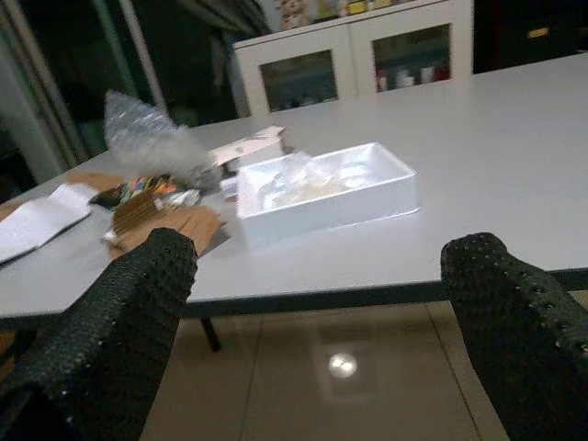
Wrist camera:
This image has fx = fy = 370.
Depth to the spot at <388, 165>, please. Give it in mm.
It's about 364 mm away.
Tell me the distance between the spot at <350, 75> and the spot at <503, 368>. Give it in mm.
Approximately 1189 mm.
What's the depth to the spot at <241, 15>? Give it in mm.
Close to 1372 mm.
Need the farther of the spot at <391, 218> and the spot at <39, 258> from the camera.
The spot at <39, 258>, by depth.
